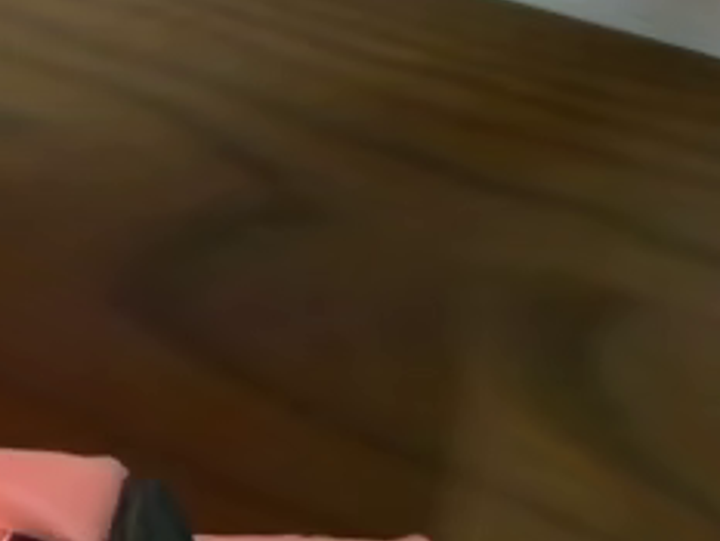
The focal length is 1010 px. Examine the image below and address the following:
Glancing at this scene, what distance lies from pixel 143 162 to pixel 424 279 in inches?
2.82

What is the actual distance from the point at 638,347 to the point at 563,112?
0.058m

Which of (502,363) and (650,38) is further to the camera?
(650,38)

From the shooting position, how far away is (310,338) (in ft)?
0.783

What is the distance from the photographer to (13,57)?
233mm

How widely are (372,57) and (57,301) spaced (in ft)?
0.321

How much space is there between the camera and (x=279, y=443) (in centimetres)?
23.3

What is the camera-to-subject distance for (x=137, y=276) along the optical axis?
232 mm

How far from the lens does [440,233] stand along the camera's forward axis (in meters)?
0.250

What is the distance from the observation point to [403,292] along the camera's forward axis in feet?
0.806

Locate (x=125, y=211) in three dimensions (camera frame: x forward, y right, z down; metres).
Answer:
(0.234, -0.055, -0.014)

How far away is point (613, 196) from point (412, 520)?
3.58 inches

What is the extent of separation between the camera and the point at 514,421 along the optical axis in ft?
0.809

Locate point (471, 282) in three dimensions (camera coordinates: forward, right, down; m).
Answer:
(0.250, 0.024, 0.002)

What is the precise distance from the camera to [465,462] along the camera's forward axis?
0.243 metres

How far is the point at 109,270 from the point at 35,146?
0.116ft

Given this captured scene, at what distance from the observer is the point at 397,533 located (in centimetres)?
23.6

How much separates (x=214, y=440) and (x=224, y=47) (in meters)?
0.095

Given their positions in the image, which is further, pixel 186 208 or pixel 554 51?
pixel 554 51

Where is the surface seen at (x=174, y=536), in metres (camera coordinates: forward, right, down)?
(0.081, -0.015, 0.021)

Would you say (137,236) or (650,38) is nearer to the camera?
(137,236)
